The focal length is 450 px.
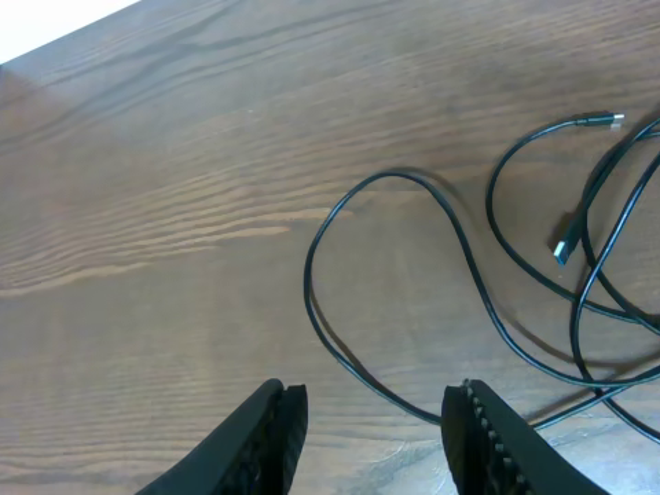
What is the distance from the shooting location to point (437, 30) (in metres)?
0.389

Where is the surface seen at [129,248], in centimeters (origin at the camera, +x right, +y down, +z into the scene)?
(-20.3, 0.1, 47.9)

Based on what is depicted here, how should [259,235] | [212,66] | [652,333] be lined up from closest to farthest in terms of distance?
[652,333] < [259,235] < [212,66]

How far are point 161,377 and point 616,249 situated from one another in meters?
0.390

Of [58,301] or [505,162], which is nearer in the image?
[505,162]

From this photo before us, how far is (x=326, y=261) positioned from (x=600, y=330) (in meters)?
0.211

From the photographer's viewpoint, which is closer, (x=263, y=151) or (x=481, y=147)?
(x=481, y=147)

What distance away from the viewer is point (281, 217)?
1.342ft

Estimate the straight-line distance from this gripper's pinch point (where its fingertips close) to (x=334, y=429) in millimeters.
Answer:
265

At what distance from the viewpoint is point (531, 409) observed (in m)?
0.285

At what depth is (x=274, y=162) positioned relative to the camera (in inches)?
16.87

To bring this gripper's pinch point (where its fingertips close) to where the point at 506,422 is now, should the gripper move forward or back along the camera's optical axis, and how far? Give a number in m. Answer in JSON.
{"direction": "back", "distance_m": 0.022}

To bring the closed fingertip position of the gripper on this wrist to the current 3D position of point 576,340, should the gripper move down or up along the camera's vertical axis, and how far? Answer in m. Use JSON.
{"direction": "down", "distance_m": 0.028}

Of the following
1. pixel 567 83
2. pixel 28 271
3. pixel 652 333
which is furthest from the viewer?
pixel 28 271

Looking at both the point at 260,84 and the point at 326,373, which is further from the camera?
the point at 260,84

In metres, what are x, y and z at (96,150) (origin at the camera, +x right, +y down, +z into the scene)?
(-0.268, -0.112, 0.543)

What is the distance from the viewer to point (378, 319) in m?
0.346

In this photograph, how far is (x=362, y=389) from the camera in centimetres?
33.8

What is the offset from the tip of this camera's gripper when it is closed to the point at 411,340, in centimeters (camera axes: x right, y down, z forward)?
(5.3, 3.6, 23.6)

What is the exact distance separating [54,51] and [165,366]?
48.4 centimetres

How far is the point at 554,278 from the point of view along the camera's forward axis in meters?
0.298

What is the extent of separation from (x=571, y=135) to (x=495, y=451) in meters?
0.312

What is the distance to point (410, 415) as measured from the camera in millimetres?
318

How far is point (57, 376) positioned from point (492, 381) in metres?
0.426

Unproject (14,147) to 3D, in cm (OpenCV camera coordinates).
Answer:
(-40.5, -12.9, 61.5)

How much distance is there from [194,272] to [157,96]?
0.224 meters

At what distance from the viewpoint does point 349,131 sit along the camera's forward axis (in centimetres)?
40.2
